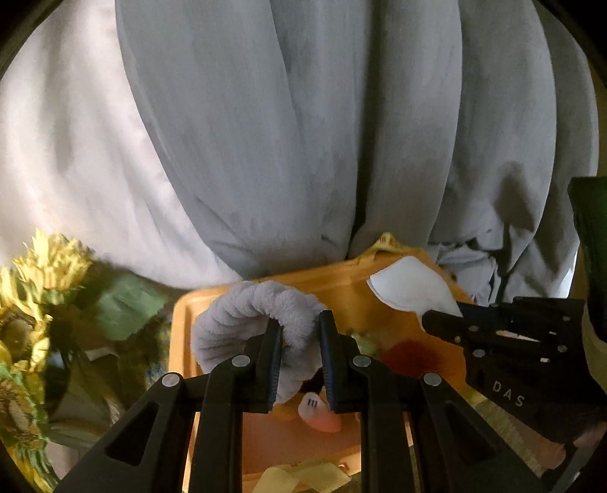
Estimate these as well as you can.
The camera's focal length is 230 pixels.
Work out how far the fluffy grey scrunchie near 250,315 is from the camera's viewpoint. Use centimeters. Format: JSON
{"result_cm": 11.6}

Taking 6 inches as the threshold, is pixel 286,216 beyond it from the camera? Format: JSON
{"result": true}

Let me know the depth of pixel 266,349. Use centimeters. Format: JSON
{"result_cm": 8.6}

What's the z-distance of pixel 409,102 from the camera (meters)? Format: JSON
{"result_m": 0.161}

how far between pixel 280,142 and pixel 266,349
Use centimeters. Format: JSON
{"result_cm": 14.7}

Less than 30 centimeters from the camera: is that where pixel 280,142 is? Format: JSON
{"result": true}

